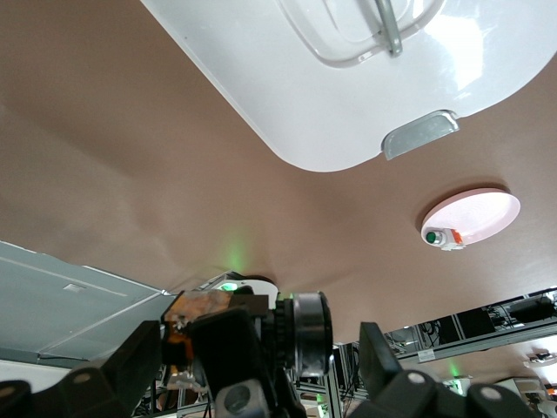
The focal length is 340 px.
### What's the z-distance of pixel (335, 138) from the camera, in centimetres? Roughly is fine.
29 cm

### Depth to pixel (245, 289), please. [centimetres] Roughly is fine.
19 cm

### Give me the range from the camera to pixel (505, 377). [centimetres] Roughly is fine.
235 cm

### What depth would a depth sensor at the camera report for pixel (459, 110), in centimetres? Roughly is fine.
28 cm

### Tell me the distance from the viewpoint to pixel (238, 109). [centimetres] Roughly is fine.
27 cm

